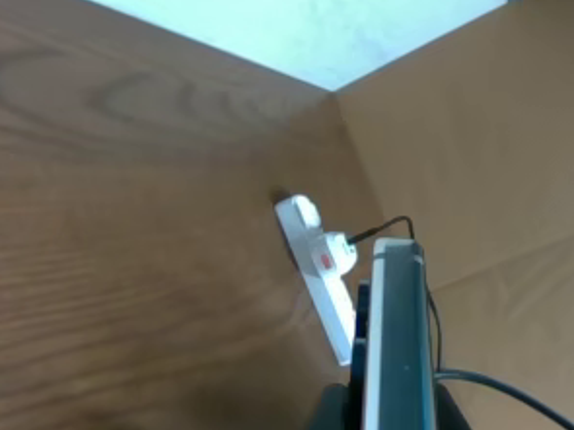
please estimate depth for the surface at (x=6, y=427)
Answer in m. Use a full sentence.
By my estimate, the surface at (x=6, y=427) is 0.363 m from the camera.
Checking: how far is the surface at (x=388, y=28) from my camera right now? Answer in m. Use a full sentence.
The surface at (x=388, y=28) is at a depth of 0.944 m.
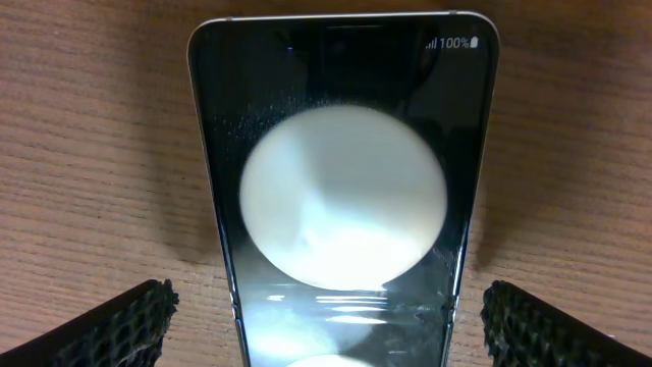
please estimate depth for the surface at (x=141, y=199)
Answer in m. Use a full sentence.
By my estimate, the surface at (x=141, y=199) is 0.100 m from the camera.
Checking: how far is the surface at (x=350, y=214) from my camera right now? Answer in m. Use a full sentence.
The surface at (x=350, y=214) is at a depth of 0.089 m.
